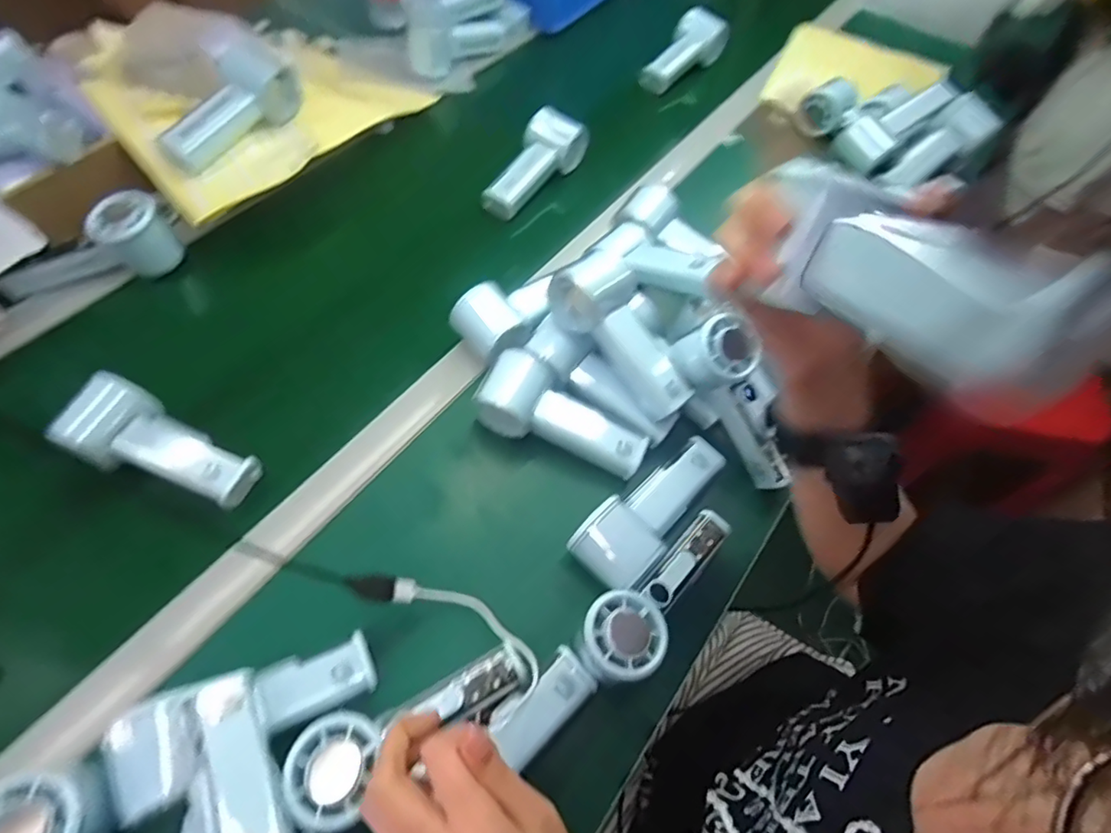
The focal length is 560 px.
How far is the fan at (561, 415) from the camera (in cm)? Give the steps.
Edges: (486, 376), (632, 476)
Real span: about 15.5 cm
Apparent span = sqrt((632 - 486)^2 + (476 - 376)^2) = 177 px
Depth = focal length * real span / apparent span = 560 * 15.5 / 177 = 49.0 cm
